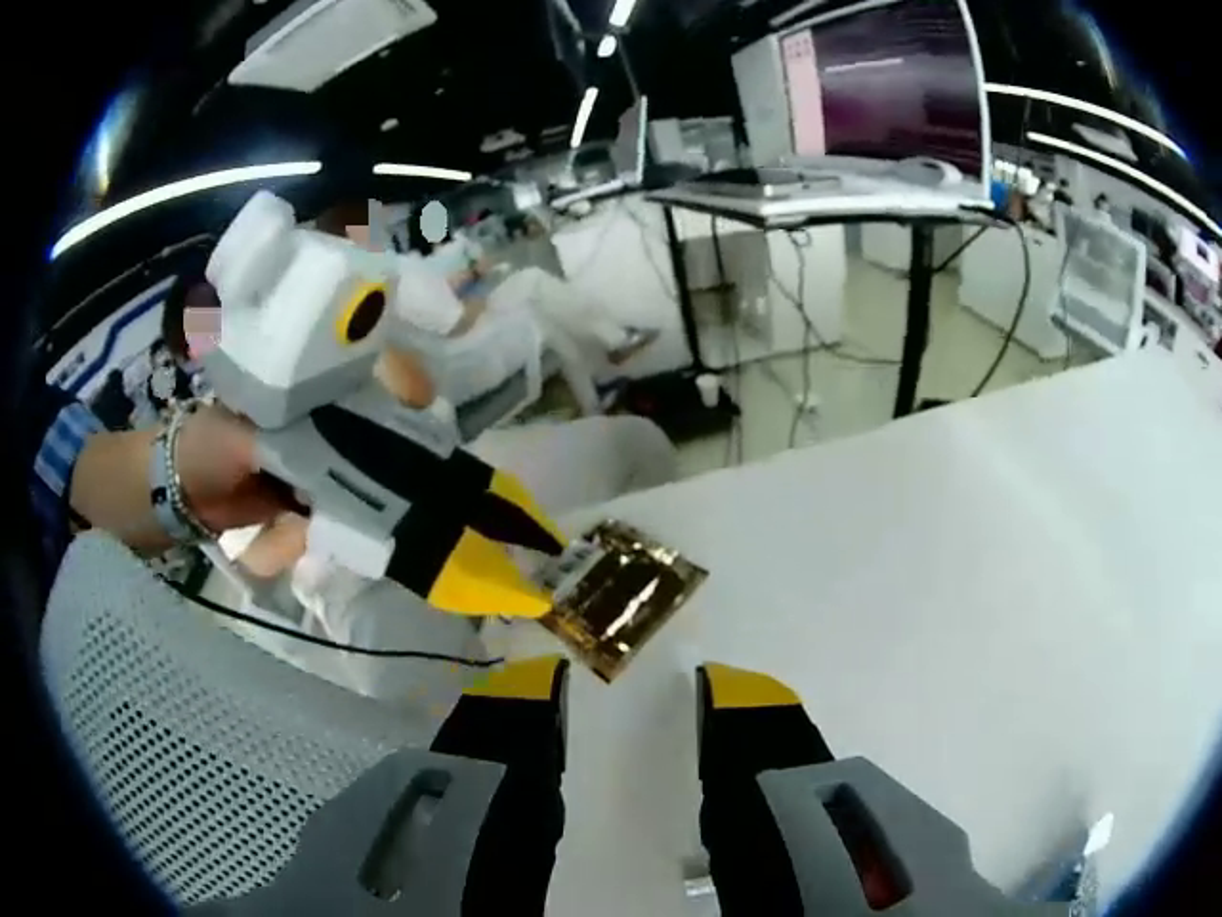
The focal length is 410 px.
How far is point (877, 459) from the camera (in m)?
0.20
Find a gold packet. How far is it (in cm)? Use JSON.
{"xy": [617, 583], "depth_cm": 16.6}
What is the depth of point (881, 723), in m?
0.10
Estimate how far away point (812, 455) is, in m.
0.21
